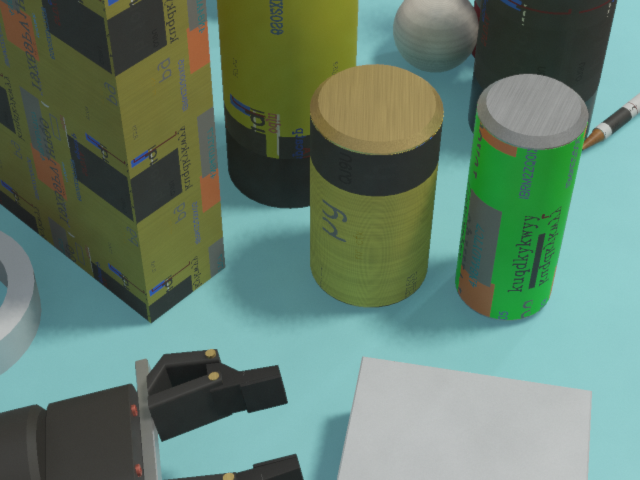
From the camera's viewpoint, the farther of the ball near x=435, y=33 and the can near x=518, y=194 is the ball.
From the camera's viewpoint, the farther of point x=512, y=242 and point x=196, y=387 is point x=512, y=242.
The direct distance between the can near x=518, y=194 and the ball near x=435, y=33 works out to 0.208 meters.
